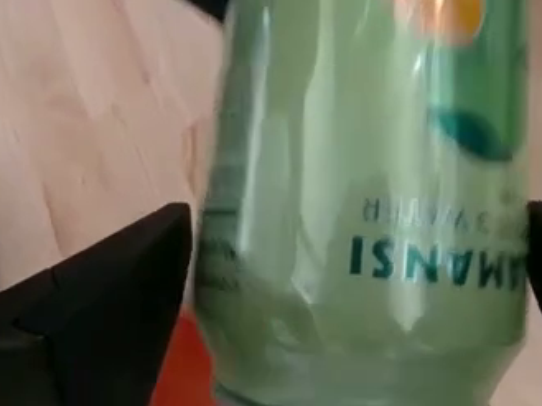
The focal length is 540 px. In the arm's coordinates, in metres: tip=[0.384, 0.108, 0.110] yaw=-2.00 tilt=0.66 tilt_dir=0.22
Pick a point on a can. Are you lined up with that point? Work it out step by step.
Can: pixel (355, 159)
Going straight down, the gripper lands at: (362, 220)
Error right in the picture ≈ 0.008 m
Error up in the picture ≈ 0.010 m
Picture right, in the arm's axes = (cos(yaw), sin(yaw)) = (cos(-2.00), sin(-2.00)) = (-0.416, -0.909)
Picture up, in the arm's axes = (-sin(yaw), cos(yaw)) = (0.909, -0.416)
Move = error right × picture right + error up × picture up = 0.008 × (-0.416, -0.909) + 0.010 × (0.909, -0.416) = (0.006, -0.011) m
New position = tip + move = (0.384, 0.108) + (0.006, -0.011) = (0.390, 0.097) m
Distance to move = √(0.006² + (-0.011)²) = 0.013 m
Lined up (within 0.02 m)? 0.013 < 0.02, so yes
